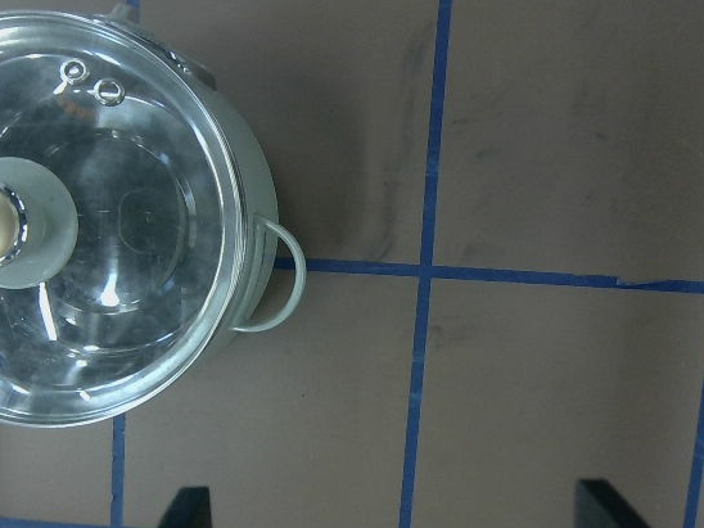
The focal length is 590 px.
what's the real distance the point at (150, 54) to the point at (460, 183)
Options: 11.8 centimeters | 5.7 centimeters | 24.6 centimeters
24.6 centimeters
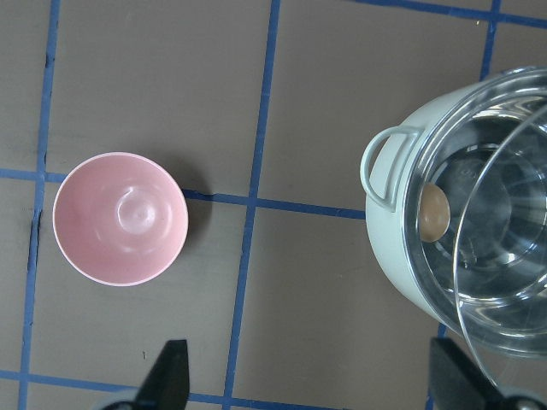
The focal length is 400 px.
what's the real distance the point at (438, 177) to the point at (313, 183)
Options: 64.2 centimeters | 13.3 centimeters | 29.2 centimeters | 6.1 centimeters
13.3 centimeters
